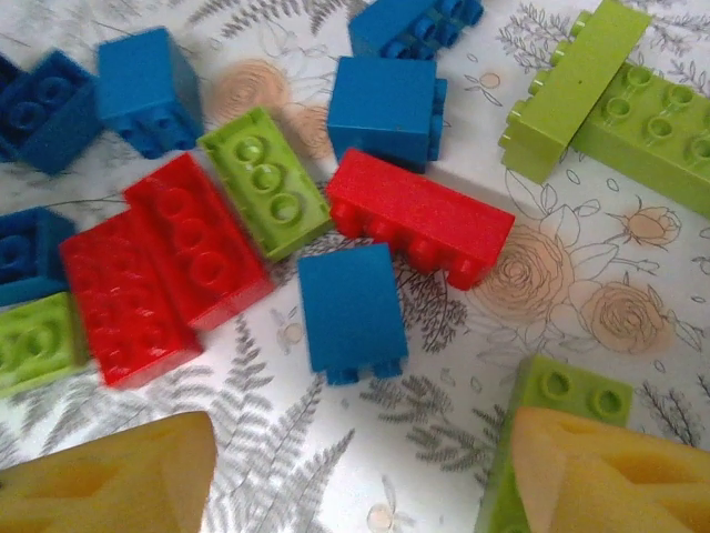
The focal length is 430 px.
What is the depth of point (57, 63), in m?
0.197
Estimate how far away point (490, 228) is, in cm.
14.3
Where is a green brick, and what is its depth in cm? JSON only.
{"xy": [566, 393], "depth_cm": 13.4}
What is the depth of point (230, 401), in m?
0.168
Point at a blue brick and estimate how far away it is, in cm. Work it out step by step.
Location: (350, 312)
Edge pixels: (341, 250), (361, 371)
Apparent size = sqrt((361 - 341)^2 + (371 - 250)^2) = 123 px
True size ≈ 4.0 cm
Distance = focal length * true size / apparent size = 430 * 4.0 / 123 = 14.0 cm
